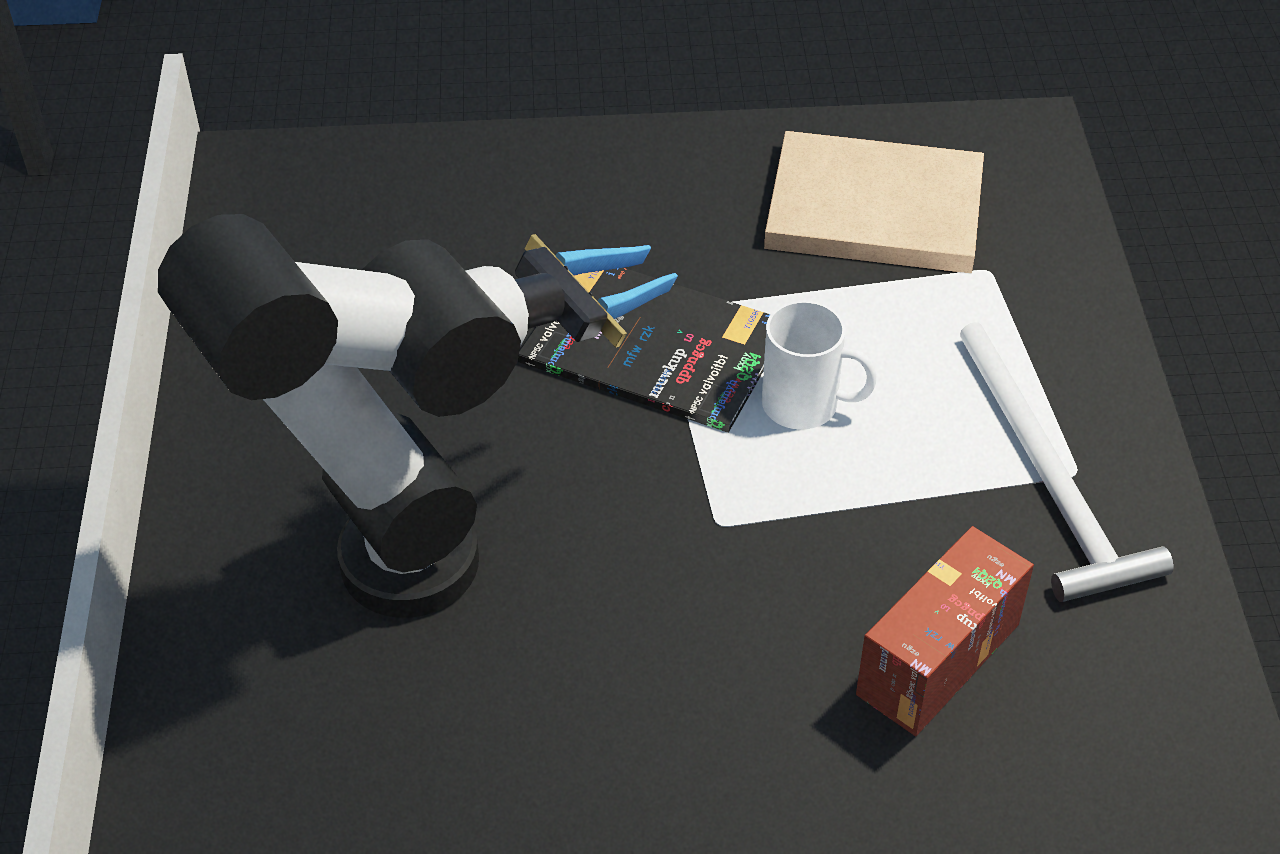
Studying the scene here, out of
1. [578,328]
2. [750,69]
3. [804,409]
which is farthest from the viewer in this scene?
[750,69]

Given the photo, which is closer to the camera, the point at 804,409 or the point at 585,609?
the point at 585,609

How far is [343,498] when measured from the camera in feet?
5.480

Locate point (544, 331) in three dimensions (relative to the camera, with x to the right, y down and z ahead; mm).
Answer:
(-99, -99, 1950)

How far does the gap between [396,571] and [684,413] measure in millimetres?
346

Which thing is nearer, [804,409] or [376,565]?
[376,565]

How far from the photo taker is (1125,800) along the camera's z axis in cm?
159.7

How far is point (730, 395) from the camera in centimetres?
188.9

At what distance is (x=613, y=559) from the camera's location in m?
1.770

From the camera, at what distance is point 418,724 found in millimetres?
1650

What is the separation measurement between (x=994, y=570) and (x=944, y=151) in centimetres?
64.2

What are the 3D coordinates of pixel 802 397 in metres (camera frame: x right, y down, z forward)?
(0.159, -0.029, 1.839)

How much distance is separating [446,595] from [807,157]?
0.703 meters

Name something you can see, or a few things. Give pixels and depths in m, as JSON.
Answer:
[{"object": "hammer", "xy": [1062, 488], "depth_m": 1.791}]

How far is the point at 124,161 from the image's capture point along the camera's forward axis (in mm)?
3560

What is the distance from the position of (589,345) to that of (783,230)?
26.0 centimetres

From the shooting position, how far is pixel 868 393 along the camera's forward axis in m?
1.849

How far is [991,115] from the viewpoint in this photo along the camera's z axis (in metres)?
2.200
